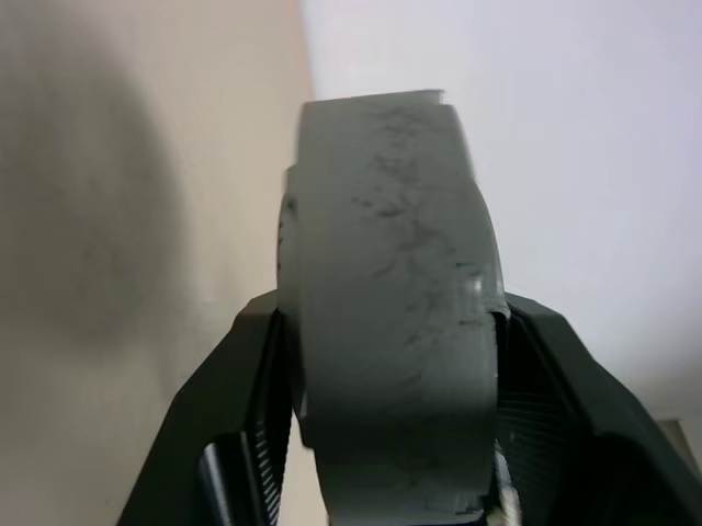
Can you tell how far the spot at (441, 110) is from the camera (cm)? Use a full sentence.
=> Looking through the camera, the spot at (441, 110) is about 8.7 centimeters away.
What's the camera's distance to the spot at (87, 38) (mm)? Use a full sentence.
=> The distance from the camera to the spot at (87, 38) is 141 millimeters.
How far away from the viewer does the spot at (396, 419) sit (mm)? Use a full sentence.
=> Seen from the camera, the spot at (396, 419) lies at a depth of 69 millimeters.
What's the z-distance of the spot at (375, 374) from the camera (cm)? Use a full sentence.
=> The spot at (375, 374) has a depth from the camera of 6.7 centimeters.
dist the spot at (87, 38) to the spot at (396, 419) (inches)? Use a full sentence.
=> The distance of the spot at (87, 38) from the spot at (396, 419) is about 6.1 inches.
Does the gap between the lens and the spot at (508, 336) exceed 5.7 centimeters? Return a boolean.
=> true
